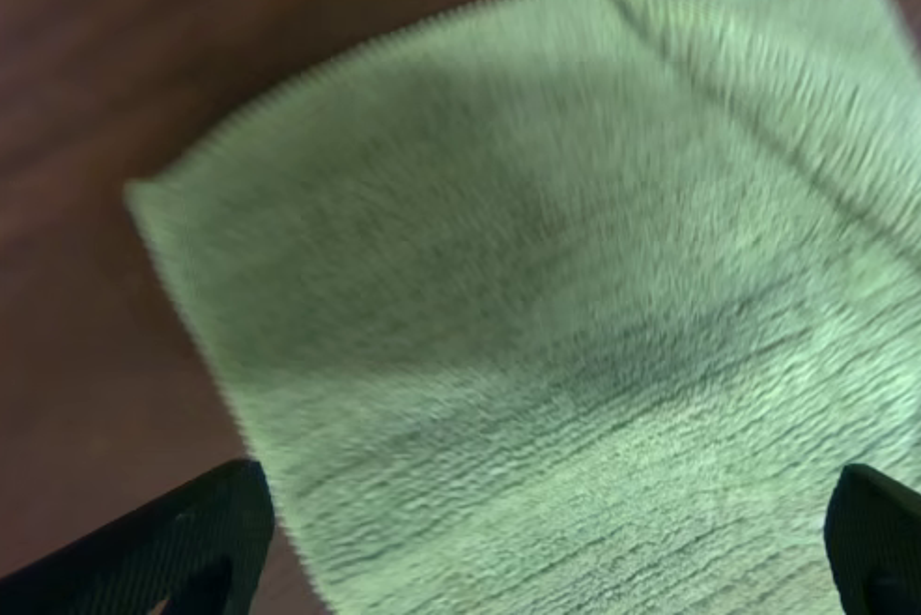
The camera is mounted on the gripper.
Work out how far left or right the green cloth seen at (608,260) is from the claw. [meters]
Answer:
Roughly 0.019m to the right for the green cloth seen at (608,260).
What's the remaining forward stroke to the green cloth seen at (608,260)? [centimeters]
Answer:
Approx. 9.0cm.
